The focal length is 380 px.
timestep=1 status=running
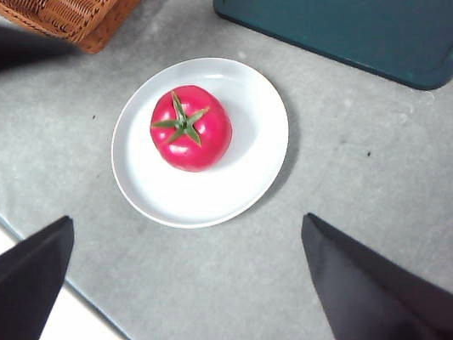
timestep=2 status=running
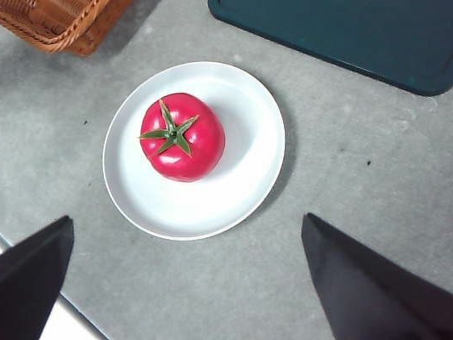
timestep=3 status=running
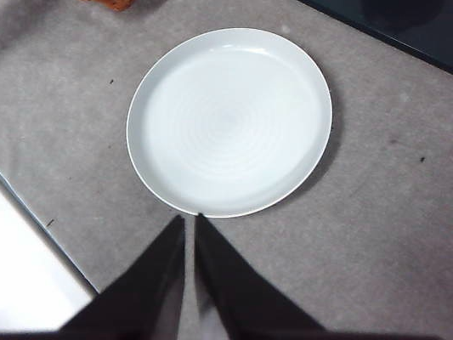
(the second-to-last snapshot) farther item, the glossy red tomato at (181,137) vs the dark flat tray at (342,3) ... dark flat tray
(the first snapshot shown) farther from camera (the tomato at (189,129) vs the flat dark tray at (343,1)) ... flat dark tray
